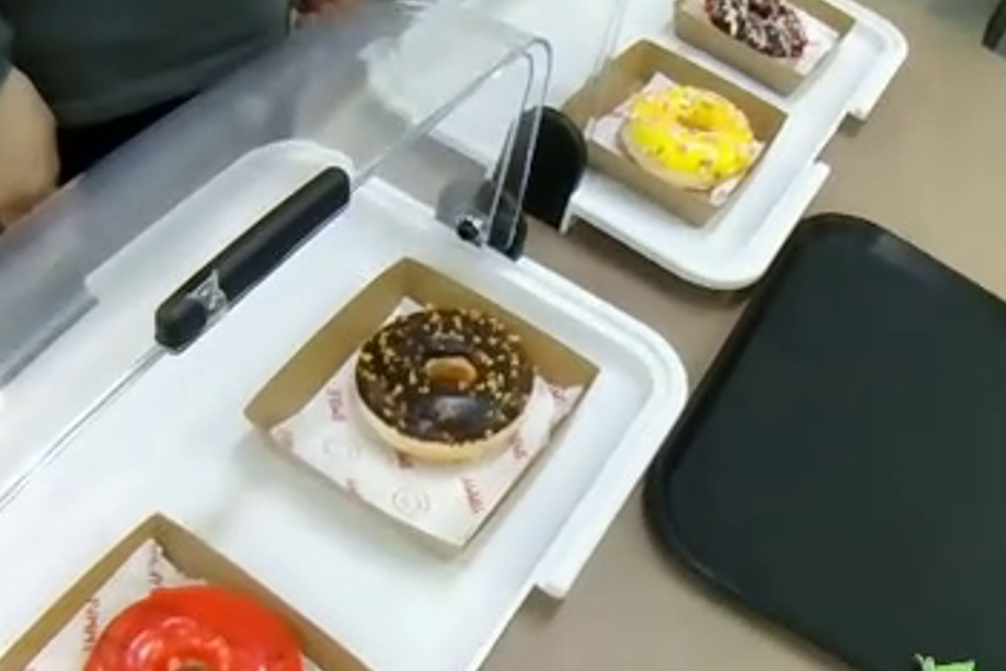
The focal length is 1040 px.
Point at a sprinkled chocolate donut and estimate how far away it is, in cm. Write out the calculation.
Location: (442, 377)
Endpoints: (356, 384), (531, 384)
Size in the image = 531 − 356 = 175 px
Physical size ≈ 9.0 cm
Depth = focal length × physical size ÷ size in the image = 1040 × 9.0 ÷ 175 = 53.5 cm
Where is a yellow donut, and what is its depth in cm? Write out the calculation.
Location: (686, 133)
Endpoints: (629, 122), (754, 153)
Size in the image = √((754 − 629)² + (153 − 122)²) = 129 px
Physical size ≈ 9.1 cm
Depth = focal length × physical size ÷ size in the image = 1040 × 9.1 ÷ 129 = 73.4 cm
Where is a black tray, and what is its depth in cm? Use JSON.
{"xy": [875, 471], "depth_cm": 60.6}
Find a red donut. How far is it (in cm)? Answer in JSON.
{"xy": [207, 635], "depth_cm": 41.1}
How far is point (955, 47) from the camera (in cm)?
98.9
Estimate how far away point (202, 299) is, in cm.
30.7
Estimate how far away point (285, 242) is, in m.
0.332
